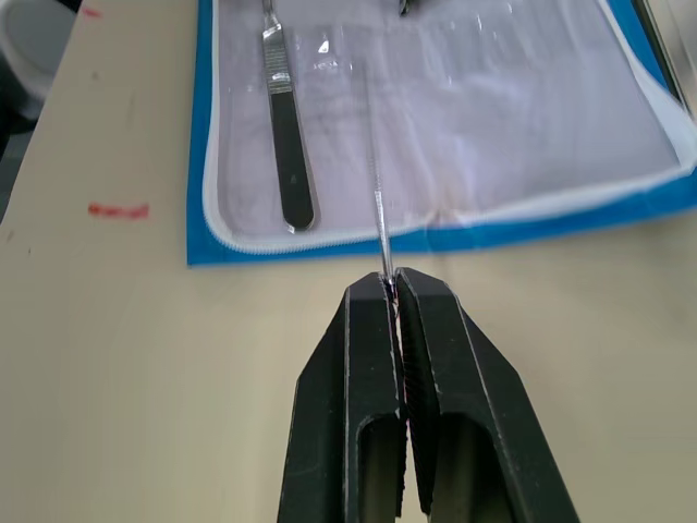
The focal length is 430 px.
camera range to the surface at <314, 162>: 15.9 centimeters.
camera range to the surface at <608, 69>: 18.1 centimeters.
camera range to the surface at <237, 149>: 15.6 centimeters.
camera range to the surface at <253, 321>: 14.1 centimeters.
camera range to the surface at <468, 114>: 17.3 centimeters.
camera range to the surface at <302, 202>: 15.1 centimeters.
